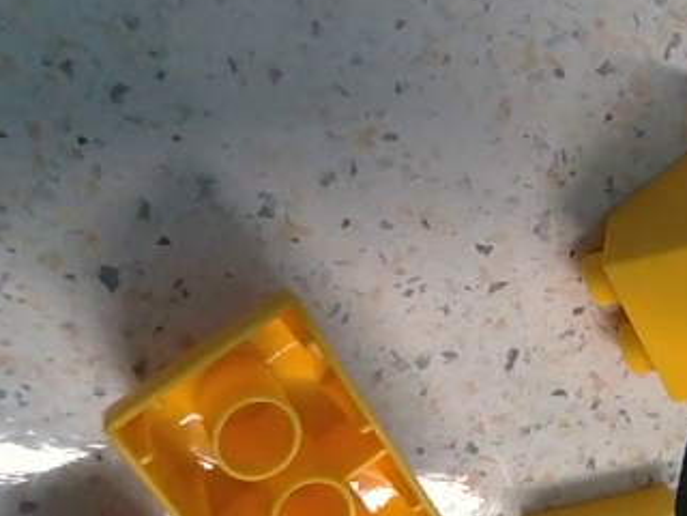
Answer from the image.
(1) What is the projected distance from the fingertips to the upturned yellow brick at 295,491 along the approach direction? I need it in meters.
Solution: 0.023 m forward.
(2) Aligning with the upturned yellow brick at 295,491. Lateral correction? Vertical correction? I need it in meters.
Solution: 0.002 m right and 0.027 m down, then it's aligned.
